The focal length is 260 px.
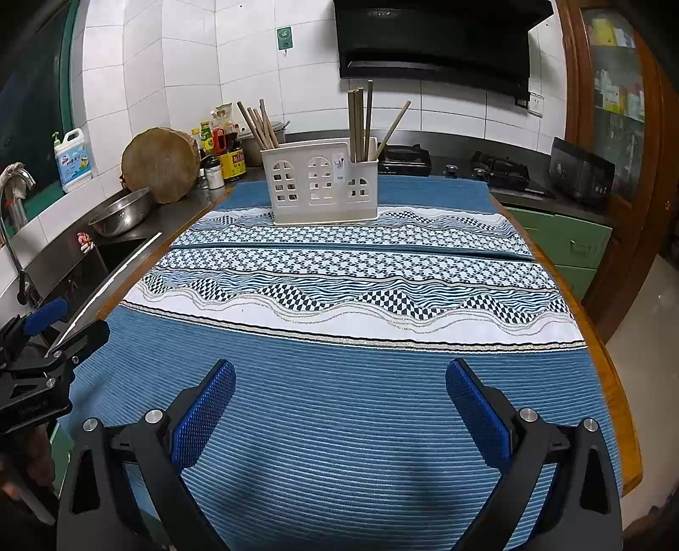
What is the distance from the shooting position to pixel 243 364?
0.239 meters

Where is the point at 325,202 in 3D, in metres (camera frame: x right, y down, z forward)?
(-0.022, -0.147, 0.431)

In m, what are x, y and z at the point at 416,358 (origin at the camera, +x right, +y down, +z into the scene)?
(0.074, 0.065, 0.232)

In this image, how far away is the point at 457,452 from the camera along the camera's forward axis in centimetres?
15.6

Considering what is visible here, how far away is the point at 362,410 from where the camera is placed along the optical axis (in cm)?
19.7

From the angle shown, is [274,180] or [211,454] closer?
[211,454]

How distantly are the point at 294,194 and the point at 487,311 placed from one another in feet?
1.147

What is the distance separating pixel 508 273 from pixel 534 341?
12.3 cm

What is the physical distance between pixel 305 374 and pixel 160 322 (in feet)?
0.720

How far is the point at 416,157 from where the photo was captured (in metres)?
0.860

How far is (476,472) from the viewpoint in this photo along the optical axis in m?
0.139

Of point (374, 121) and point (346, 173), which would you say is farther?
point (374, 121)

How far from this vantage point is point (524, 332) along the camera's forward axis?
0.772ft

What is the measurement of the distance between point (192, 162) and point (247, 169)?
0.339 metres

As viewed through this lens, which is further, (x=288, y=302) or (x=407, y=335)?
(x=288, y=302)

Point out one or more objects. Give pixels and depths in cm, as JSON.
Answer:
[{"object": "white plastic utensil holder", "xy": [321, 186], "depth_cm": 41.2}, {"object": "gas stove", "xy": [501, 169], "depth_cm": 81.9}]

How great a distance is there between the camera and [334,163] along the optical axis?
38.5 centimetres

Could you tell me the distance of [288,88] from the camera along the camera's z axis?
963 mm
